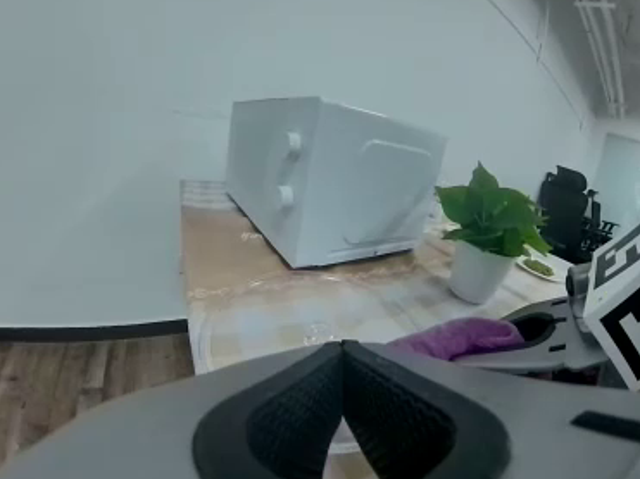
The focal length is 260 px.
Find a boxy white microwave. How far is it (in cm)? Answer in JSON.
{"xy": [332, 202], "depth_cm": 36.9}
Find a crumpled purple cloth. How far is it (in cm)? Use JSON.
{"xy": [447, 338], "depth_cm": 20.7}
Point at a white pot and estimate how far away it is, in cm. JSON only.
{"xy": [478, 278], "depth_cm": 37.9}
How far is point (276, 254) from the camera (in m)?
0.435
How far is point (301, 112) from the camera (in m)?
0.339
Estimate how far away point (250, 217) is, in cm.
52.9
